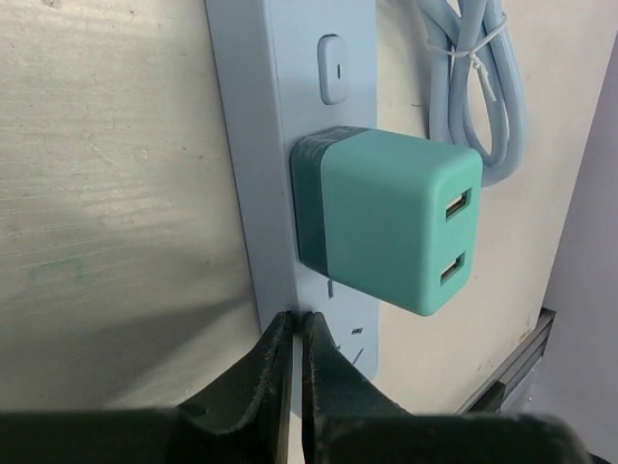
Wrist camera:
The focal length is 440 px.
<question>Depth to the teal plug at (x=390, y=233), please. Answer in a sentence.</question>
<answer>In this image, the depth of the teal plug at (x=390, y=233) is roughly 4.0 inches.</answer>
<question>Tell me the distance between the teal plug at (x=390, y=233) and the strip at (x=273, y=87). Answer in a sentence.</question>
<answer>The 3D distance between the teal plug at (x=390, y=233) and the strip at (x=273, y=87) comes to 1.8 inches.</answer>
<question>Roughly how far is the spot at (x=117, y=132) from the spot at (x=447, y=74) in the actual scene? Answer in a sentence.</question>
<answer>The distance separating the spot at (x=117, y=132) and the spot at (x=447, y=74) is roughly 5.5 inches.</answer>
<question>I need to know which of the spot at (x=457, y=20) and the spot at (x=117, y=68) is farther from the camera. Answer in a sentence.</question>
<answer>Between the spot at (x=457, y=20) and the spot at (x=117, y=68), the more distant from the lens is the spot at (x=457, y=20).</answer>
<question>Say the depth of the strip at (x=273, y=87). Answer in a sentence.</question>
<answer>The estimated depth of the strip at (x=273, y=87) from the camera is 4.3 inches.</answer>
